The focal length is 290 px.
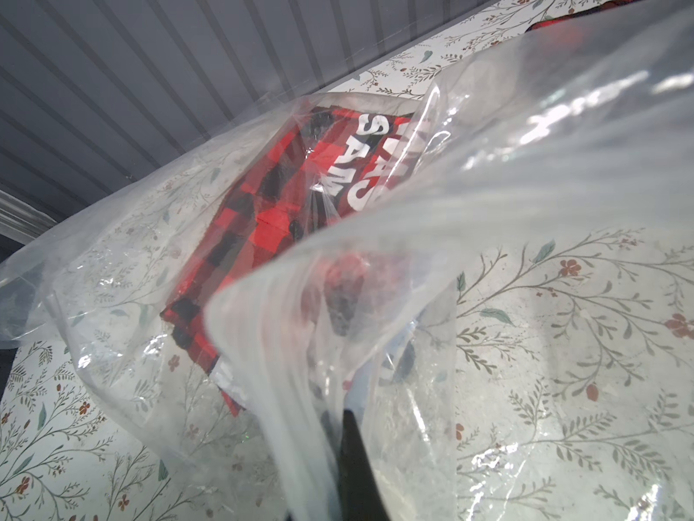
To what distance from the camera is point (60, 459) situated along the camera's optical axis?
0.316 meters

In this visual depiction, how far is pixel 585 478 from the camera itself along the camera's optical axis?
20.1 centimetres

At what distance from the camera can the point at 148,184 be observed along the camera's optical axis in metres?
0.493

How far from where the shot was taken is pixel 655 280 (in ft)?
0.783

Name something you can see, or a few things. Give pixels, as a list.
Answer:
- red-and-black plaid shirt (280, 203)

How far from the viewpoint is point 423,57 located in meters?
0.432

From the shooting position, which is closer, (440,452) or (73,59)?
(440,452)

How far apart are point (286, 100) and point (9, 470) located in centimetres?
59.3

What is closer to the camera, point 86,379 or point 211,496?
point 211,496

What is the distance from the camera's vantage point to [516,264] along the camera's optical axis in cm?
27.3

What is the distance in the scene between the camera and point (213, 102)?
463mm

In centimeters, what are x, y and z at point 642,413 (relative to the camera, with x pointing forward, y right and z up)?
(20.8, 20.1, -9.8)

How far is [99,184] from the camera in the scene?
50.8 cm

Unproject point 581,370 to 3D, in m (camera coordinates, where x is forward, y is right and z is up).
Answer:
(0.227, 0.175, -0.077)

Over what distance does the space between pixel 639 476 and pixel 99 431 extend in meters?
0.486

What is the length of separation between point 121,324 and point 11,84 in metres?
0.333

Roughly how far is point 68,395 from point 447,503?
44.5 centimetres

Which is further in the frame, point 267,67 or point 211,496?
point 267,67
